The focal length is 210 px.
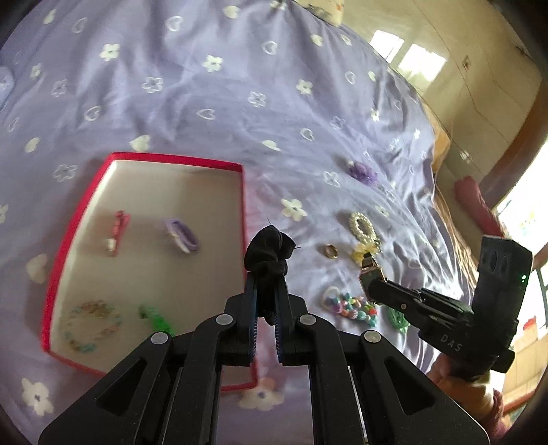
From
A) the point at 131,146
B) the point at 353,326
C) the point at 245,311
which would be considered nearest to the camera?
the point at 245,311

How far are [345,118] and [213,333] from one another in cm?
62.2

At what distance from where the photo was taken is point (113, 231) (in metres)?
0.196

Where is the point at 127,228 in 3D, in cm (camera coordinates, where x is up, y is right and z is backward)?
(-0.4, -16.6, -21.8)

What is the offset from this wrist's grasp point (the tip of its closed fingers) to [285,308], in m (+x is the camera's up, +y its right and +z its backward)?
(-0.002, 0.010, 0.042)

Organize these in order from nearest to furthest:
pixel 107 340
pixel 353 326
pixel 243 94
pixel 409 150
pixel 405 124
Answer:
pixel 107 340
pixel 353 326
pixel 243 94
pixel 405 124
pixel 409 150

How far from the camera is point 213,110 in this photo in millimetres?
379

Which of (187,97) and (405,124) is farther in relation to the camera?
(405,124)

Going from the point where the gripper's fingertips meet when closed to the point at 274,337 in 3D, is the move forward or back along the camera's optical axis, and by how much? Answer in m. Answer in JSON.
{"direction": "forward", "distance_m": 0.066}

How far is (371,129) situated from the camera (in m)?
0.547

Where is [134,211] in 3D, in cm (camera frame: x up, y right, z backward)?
(1.8, -16.6, -23.4)

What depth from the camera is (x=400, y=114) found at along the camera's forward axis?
54.8 centimetres

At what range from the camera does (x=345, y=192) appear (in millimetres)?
400

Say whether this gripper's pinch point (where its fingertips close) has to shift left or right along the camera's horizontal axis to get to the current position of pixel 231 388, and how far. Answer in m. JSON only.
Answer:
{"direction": "left", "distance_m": 0.027}

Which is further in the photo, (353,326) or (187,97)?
(187,97)

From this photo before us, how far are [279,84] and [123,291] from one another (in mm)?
533

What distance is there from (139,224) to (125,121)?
23.0 centimetres

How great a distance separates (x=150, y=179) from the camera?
27.0 cm

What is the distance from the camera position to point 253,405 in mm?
135

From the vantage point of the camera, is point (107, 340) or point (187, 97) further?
point (187, 97)

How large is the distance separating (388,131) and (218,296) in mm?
696

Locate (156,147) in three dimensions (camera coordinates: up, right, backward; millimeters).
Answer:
(133, -184, -308)

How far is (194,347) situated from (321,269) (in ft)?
0.782

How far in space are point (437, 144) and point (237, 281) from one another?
1.310 m

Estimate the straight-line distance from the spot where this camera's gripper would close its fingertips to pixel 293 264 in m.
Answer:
0.142

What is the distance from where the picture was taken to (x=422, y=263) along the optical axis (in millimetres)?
393

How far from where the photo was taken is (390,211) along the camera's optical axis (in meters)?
0.455
